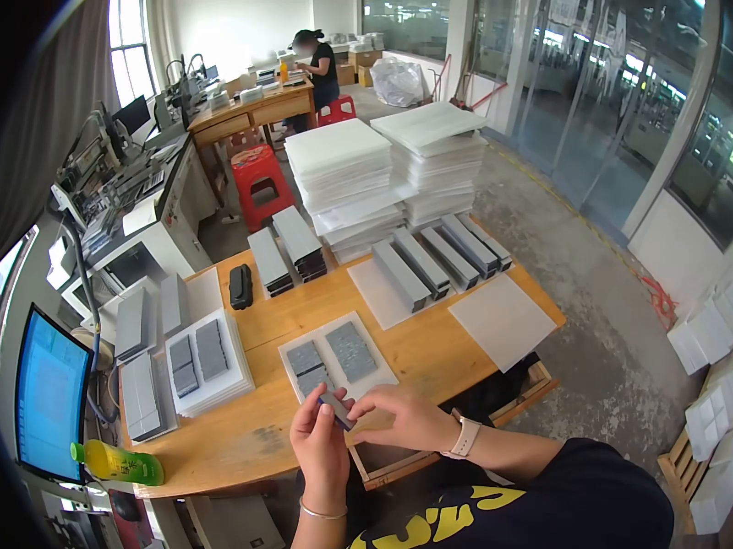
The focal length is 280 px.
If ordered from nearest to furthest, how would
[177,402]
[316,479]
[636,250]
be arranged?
[316,479] → [177,402] → [636,250]

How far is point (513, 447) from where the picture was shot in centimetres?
26.4

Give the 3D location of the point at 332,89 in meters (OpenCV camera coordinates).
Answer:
(-0.413, -1.874, 2.402)

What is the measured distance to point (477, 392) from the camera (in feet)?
1.599

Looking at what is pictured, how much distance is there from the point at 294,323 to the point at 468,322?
0.318 metres

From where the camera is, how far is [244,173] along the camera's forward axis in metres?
1.582

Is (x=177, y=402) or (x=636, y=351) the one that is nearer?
(x=177, y=402)

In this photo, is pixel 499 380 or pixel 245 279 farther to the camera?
pixel 245 279

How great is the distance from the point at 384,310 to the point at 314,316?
0.131 metres

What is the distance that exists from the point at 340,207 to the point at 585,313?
1533 mm

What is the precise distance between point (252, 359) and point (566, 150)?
245.0cm

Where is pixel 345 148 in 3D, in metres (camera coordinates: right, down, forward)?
(-0.039, -0.207, 0.430)

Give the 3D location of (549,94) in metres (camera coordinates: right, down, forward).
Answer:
(1.627, -1.744, 1.798)

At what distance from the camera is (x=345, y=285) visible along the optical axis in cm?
55.7

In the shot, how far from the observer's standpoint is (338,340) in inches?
18.72

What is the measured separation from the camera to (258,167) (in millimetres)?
1693

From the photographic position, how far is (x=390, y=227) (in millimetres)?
590

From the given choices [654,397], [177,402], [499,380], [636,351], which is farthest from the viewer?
[636,351]

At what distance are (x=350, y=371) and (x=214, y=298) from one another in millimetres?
360

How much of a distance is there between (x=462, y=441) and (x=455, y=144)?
1.567ft

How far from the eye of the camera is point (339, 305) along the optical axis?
0.528 metres

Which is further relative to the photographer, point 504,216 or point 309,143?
point 504,216

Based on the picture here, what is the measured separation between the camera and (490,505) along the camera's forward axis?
0.187 meters
